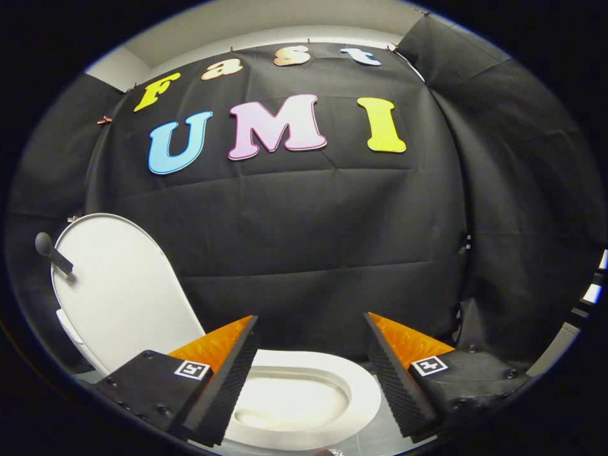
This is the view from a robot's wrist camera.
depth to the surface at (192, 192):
64.8 cm.
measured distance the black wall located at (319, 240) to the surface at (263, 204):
23.0 cm.
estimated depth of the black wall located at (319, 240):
67.2 cm.
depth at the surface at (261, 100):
63.7 cm.
